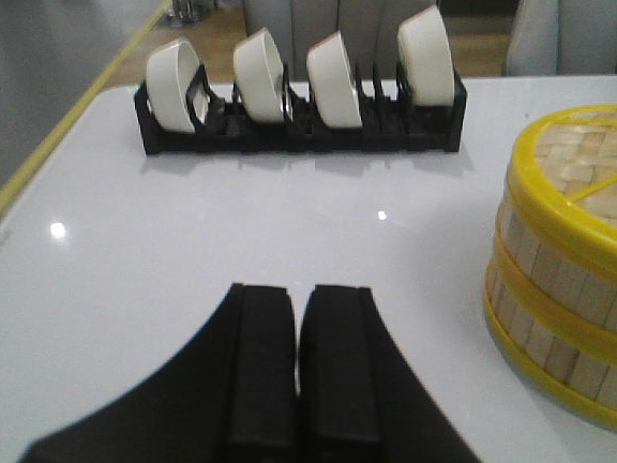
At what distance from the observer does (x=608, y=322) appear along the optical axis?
331 millimetres

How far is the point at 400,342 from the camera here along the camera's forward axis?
0.432m

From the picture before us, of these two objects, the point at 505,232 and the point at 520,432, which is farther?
the point at 505,232

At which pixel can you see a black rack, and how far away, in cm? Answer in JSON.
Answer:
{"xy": [298, 128], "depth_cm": 66.4}

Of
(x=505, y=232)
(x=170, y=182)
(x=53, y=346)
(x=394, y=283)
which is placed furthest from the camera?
(x=170, y=182)

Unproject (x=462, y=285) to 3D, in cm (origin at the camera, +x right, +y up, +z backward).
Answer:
(13.9, -4.9, -48.1)

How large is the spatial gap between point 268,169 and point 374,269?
215mm

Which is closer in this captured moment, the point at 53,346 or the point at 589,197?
the point at 589,197

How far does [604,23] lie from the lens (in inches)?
37.13

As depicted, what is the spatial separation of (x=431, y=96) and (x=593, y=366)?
1.258 feet

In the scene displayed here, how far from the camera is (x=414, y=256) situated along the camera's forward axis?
1.688 feet

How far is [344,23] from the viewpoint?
4.619ft

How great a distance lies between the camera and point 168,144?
67.3 cm

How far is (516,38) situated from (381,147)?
41.6 centimetres

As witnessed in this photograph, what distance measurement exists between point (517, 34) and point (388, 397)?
37.68 inches

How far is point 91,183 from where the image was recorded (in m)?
0.629

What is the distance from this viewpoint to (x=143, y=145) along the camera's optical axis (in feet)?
2.297

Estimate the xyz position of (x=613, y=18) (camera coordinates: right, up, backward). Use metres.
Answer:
(0.547, 0.382, -0.943)
